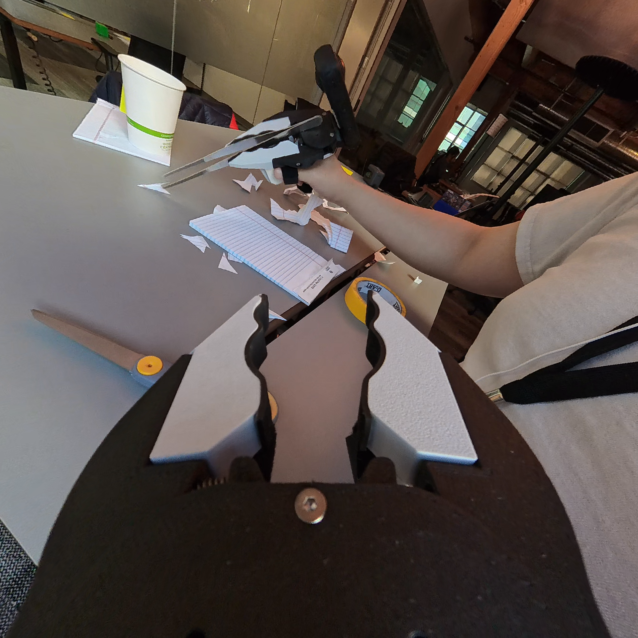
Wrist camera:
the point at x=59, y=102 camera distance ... 459 mm
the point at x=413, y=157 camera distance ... 3206 mm
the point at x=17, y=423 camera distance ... 164 mm
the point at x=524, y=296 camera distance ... 281 mm
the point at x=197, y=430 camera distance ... 68 mm
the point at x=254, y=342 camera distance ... 100 mm
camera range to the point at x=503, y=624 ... 38 mm
